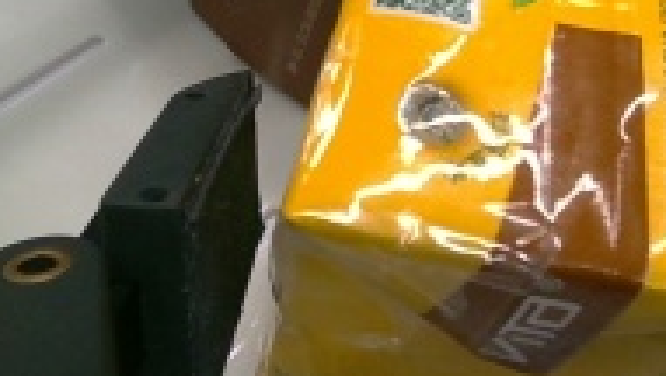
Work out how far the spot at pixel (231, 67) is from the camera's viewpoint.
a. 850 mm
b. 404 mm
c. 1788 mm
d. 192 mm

d.

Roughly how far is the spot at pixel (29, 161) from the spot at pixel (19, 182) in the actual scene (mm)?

5 mm.

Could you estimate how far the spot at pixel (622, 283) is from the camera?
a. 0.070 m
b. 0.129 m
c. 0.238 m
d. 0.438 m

a.

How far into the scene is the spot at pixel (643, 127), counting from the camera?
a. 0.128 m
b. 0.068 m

b.

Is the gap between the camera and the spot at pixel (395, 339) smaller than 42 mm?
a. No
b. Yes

a.

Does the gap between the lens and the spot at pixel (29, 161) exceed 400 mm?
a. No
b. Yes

a.

